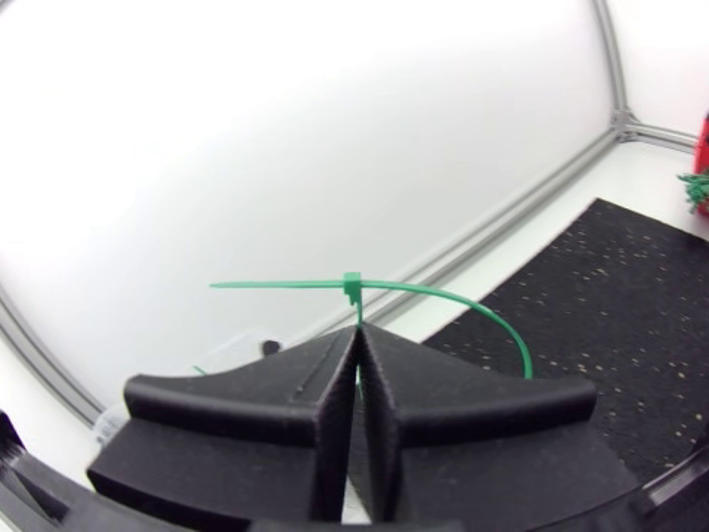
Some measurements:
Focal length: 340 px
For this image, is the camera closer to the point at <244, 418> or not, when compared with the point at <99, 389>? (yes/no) yes
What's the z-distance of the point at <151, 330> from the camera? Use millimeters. About 424 millimetres from the camera.
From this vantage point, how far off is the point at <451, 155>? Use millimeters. Maybe 499 millimetres.
